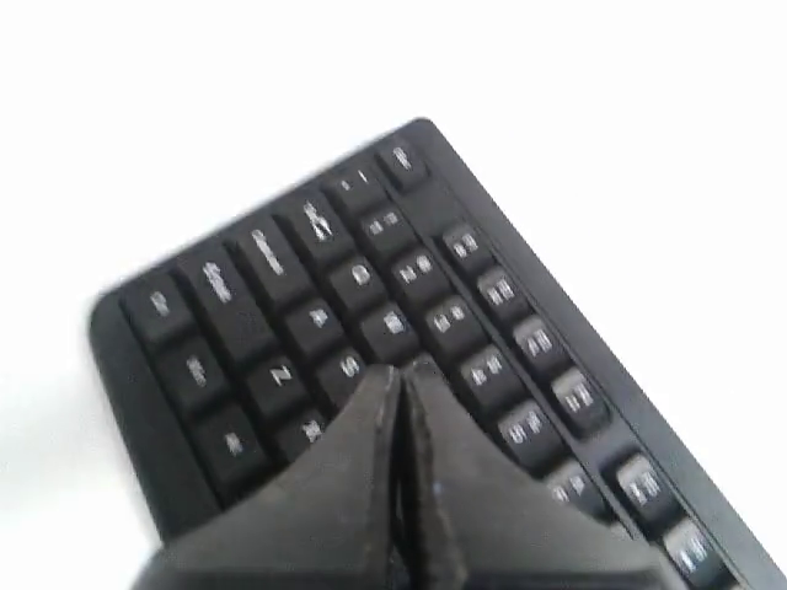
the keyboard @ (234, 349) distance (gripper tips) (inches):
3.4
